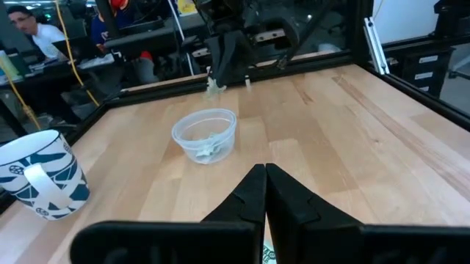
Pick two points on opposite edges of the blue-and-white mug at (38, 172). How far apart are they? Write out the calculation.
Physical size ≈ 12.5 cm
Edge pixels: (21, 138), (61, 218)
Apparent size = √((61 - 21)² + (218 - 138)²) = 89 px
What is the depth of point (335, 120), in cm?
42.2
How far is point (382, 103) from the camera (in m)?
0.44
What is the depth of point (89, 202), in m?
0.35
